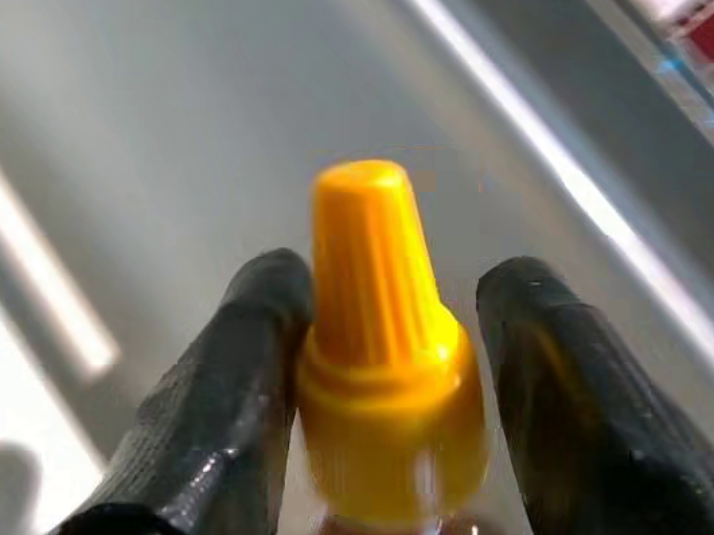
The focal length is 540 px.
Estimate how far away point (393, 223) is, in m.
0.07
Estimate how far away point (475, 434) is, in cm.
8.2
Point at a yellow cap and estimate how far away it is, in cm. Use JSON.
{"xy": [390, 390], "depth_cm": 7.3}
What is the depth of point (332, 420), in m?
0.07
